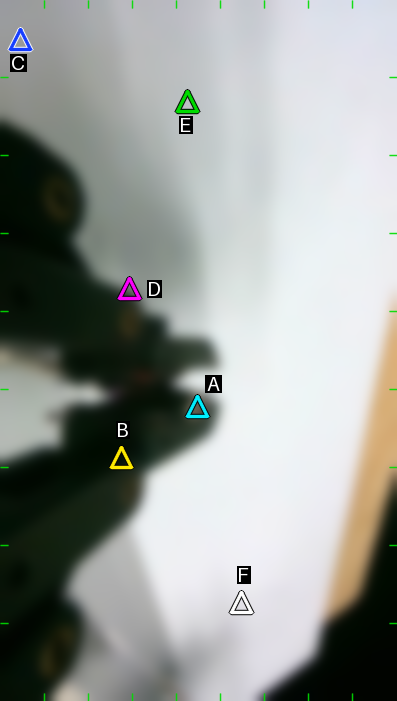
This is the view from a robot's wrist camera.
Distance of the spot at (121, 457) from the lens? about 7.4 cm
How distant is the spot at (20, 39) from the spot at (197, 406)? about 10.0 cm
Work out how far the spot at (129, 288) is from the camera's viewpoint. about 12.8 cm
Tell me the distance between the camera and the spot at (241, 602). about 29.5 cm
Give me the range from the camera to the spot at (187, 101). about 10.9 cm
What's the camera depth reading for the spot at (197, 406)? about 9.3 cm
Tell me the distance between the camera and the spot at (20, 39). about 8.7 cm
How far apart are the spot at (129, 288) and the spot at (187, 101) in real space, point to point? about 6.1 cm
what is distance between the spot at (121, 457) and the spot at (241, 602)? about 29.3 cm
